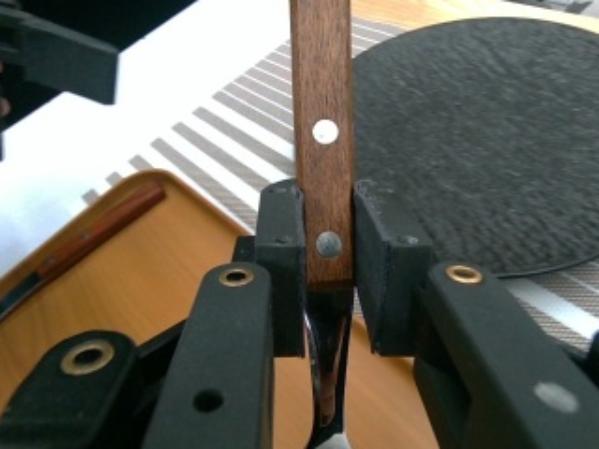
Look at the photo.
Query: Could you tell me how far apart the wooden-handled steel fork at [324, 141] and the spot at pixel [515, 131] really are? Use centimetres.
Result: 20.0cm.
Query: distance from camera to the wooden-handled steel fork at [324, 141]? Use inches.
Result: 3.5in.
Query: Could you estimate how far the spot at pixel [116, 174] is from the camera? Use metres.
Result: 0.325m.
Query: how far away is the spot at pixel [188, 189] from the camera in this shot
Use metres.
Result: 0.273m.
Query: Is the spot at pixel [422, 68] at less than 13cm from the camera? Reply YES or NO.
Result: NO.
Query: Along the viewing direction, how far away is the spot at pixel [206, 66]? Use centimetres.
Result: 38.9cm.
